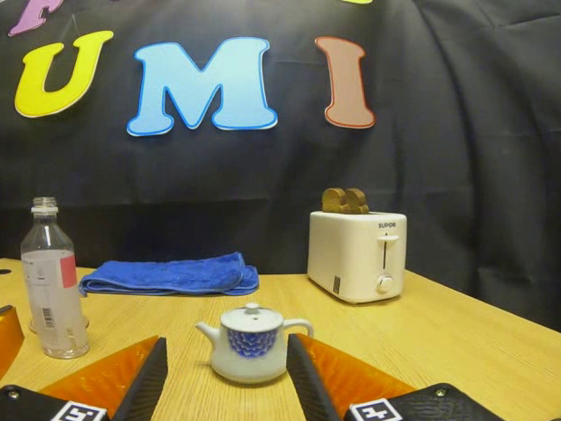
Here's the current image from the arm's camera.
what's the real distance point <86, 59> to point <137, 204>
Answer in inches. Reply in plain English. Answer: Roughly 19.1 inches in a straight line.
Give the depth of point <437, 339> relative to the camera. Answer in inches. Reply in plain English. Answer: Point <437, 339> sits about 12.0 inches away.
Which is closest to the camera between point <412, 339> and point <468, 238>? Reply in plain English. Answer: Point <412, 339> sits closer.
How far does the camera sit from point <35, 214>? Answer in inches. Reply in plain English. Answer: 8.0 inches from the camera.
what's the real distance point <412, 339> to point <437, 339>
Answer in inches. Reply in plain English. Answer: 1.5 inches
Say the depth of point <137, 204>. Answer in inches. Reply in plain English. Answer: I'd estimate 23.5 inches.
